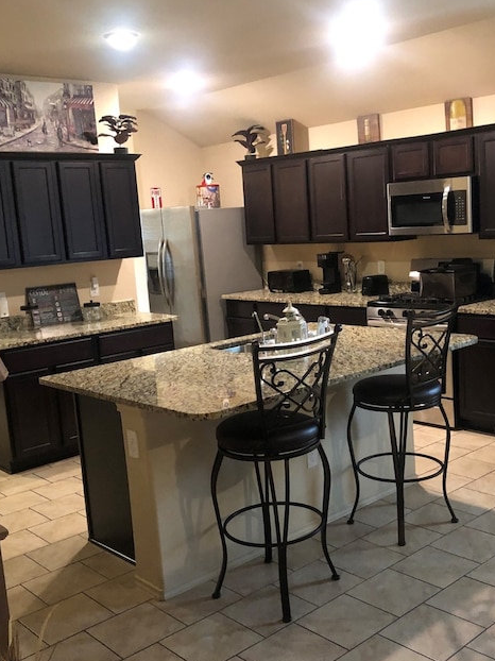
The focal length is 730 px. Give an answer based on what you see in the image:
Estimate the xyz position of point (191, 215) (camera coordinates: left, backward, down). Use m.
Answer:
(0.49, -6.53, -1.02)

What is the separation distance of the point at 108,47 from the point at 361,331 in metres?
2.30

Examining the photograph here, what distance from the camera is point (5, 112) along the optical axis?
5139 mm

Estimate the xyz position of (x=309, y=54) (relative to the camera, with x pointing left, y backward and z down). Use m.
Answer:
(-0.43, -5.00, -1.88)

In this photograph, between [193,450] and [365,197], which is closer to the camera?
[193,450]

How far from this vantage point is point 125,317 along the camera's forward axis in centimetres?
577

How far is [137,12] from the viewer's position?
12.5 ft

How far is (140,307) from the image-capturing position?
20.1 feet

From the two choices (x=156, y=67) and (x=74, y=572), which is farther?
(x=156, y=67)

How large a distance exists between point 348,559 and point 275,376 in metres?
0.93

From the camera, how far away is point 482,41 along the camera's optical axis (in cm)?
461

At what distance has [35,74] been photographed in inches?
206

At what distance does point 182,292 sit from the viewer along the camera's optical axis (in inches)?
267

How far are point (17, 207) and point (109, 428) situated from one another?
7.59ft

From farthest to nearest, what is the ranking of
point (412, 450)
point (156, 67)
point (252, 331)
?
point (252, 331) > point (156, 67) > point (412, 450)

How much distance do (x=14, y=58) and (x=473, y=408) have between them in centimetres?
382

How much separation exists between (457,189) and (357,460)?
229 cm

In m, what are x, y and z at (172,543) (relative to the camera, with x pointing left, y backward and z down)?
(0.32, -3.11, 0.91)

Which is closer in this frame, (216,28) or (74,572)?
(74,572)

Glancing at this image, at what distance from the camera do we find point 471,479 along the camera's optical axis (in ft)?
13.7

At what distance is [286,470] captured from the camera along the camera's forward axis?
3.14m

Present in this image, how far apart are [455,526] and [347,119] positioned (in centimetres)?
390

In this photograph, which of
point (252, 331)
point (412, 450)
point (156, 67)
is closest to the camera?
point (412, 450)
